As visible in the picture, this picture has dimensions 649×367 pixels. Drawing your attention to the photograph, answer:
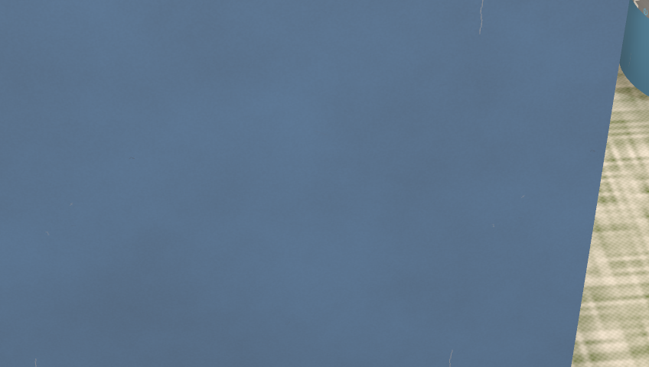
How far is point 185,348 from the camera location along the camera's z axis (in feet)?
1.771

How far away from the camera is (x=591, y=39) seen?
46.5 cm

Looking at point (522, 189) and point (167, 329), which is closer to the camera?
point (522, 189)

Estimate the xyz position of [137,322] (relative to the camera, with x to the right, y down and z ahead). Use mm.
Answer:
(-65, 48, 531)

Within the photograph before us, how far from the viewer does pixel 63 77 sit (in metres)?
0.466

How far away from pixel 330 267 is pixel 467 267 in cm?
4.7

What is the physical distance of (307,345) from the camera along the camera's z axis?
54.1 cm

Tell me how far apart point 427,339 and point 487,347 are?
0.022 metres

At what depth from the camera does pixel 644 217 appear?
0.666 m

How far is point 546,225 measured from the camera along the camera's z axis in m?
0.511

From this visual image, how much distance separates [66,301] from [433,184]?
0.132 m

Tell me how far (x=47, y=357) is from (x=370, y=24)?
0.575ft

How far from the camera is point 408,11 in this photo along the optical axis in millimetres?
456

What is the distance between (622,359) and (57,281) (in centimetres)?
22.4

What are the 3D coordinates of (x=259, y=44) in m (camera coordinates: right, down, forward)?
(-0.019, -0.042, 0.461)

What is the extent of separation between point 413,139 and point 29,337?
15.5cm

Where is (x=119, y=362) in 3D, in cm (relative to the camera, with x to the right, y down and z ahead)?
(-7.2, 6.3, 54.3)

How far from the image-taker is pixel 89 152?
1.588ft

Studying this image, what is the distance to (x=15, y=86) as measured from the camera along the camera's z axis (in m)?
0.467
